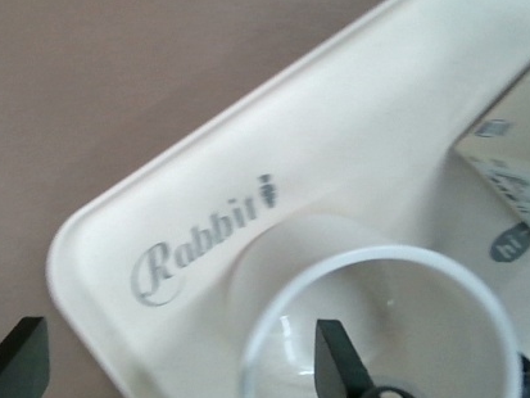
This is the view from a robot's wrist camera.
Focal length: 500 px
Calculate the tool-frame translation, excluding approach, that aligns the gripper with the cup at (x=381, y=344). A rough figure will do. right by 10 centimeters, down by 4 centimeters
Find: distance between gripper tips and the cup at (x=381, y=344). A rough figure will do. about 13 centimeters
